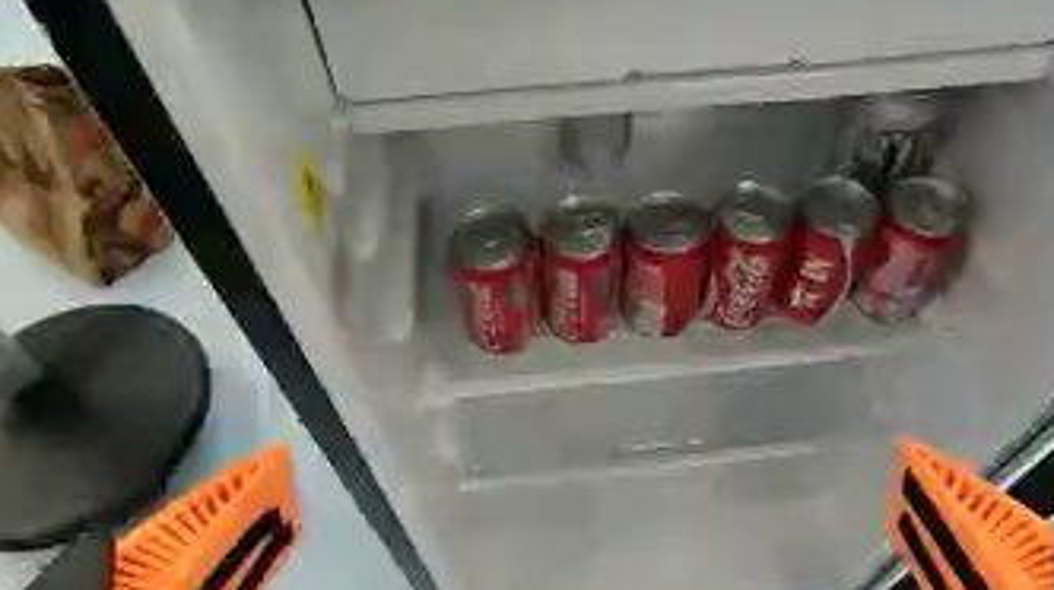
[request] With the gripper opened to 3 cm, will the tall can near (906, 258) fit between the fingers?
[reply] no
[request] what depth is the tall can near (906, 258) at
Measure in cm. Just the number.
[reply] 50.7
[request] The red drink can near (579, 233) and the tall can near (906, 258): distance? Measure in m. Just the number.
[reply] 0.219
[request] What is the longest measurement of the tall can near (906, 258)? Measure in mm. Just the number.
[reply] 106
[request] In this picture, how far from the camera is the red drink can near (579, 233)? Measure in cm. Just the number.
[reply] 49.2
